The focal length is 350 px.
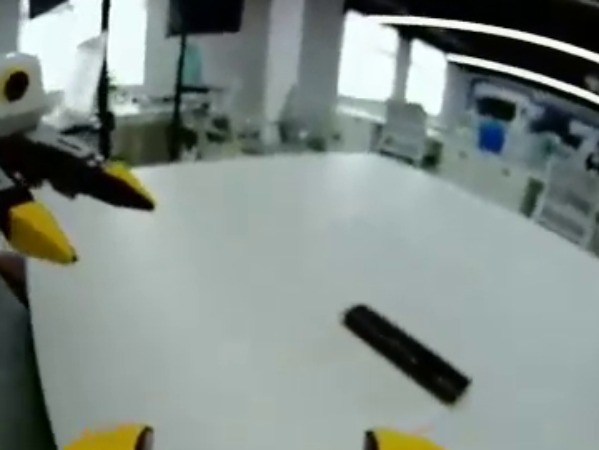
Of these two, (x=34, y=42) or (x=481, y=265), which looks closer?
(x=481, y=265)

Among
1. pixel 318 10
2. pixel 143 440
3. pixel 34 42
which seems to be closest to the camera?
pixel 143 440

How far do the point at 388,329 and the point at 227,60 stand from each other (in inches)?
156.79

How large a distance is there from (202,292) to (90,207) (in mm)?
330

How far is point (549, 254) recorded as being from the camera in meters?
0.686

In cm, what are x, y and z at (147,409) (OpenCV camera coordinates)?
(-11.3, 13.9, 22.3)

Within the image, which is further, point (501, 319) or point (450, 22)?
point (450, 22)

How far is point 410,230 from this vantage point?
64.8cm

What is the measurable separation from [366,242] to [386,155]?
2.776 meters

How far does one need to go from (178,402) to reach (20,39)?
3930 millimetres

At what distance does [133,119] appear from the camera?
1.963 m

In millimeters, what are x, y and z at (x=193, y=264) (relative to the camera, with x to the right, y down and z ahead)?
(-133, 49, 430)

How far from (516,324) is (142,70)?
385.8cm

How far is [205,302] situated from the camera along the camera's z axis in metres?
0.364

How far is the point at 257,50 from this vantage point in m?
3.835

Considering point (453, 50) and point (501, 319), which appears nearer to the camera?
point (501, 319)

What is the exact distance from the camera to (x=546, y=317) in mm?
435

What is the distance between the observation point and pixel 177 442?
7.94 inches

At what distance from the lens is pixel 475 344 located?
0.364 metres

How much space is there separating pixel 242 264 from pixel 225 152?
6.544 ft

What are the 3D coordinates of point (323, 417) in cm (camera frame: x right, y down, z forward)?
(2.3, 15.1, 25.0)

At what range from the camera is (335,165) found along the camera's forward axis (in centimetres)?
102.9

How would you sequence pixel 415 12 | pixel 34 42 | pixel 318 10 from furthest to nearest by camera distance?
1. pixel 415 12
2. pixel 318 10
3. pixel 34 42
